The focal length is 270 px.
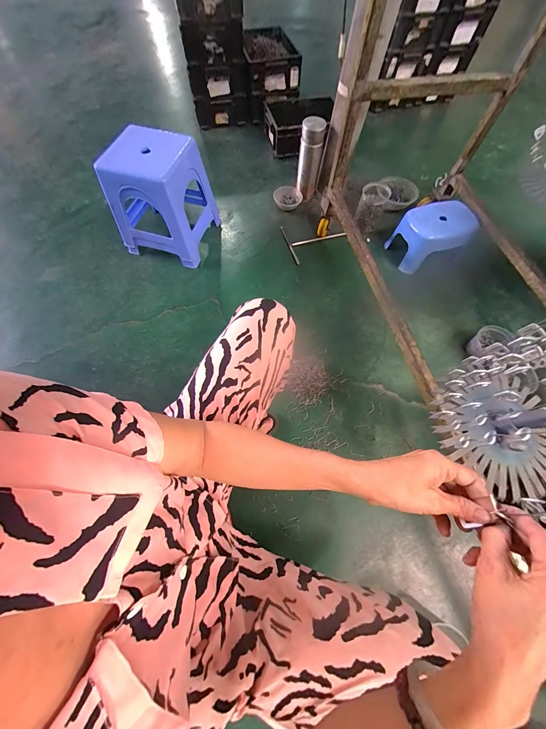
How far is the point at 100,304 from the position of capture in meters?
0.86

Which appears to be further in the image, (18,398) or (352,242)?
(352,242)

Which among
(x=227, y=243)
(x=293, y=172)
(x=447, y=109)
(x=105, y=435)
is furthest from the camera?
(x=447, y=109)

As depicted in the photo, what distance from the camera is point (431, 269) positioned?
100.1 cm

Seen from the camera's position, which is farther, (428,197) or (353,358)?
(428,197)

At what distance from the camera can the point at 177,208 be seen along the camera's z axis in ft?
2.65

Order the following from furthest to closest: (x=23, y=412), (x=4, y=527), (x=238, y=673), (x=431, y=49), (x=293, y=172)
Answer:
(x=431, y=49) → (x=293, y=172) → (x=238, y=673) → (x=23, y=412) → (x=4, y=527)

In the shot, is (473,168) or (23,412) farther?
(473,168)

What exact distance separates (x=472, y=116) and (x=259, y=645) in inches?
94.03

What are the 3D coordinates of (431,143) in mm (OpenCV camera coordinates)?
(993, -1383, 1666)

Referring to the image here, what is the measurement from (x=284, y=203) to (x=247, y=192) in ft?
0.61

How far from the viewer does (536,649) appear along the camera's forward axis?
0.19 metres

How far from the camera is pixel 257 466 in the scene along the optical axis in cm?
32.2

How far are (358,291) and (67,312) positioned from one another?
3.186 feet

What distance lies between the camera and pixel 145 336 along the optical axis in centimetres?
82.3

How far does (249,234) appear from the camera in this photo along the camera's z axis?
1.04 m

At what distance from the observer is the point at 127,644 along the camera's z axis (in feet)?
0.70

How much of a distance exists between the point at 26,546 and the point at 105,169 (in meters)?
0.94

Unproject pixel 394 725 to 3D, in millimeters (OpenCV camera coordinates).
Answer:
(96, 284, 210)

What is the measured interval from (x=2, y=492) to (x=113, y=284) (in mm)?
909

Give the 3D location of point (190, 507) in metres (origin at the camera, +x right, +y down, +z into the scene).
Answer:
(-0.124, 0.214, 0.398)

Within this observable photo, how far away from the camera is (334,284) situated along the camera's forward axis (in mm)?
953

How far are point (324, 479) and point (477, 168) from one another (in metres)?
1.73
